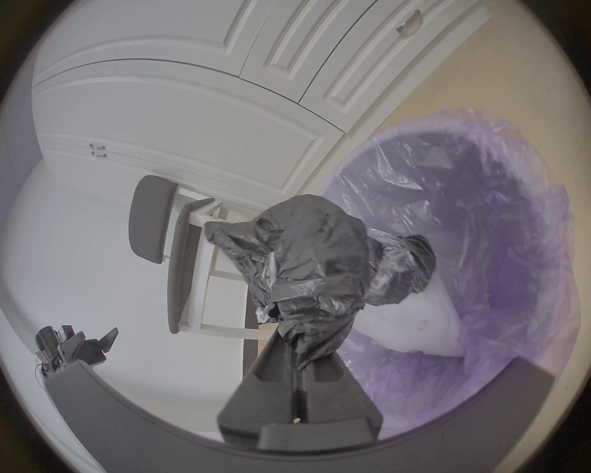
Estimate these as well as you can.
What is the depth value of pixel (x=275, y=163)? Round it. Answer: 57 cm
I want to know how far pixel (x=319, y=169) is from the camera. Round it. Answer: 60 cm
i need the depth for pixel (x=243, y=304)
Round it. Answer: 99 cm
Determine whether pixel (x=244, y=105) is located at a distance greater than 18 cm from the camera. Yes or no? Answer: yes
